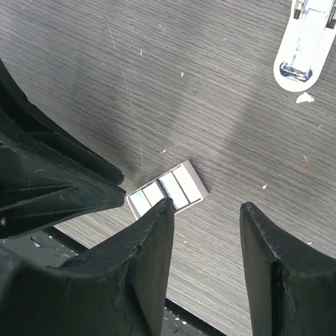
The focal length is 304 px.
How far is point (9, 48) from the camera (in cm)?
24.5
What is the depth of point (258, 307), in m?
0.094
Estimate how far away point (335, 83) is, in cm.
17.9
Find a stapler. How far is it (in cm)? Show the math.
Location: (308, 42)
Opposite edges: (284, 32), (330, 50)
Size in the image = sqrt((330 - 284)**2 + (50 - 32)**2) = 49 px
Actual size ~ 2.8 cm
Depth = focal length * actual size / size in the image = 304 * 2.8 / 49 = 17.4 cm
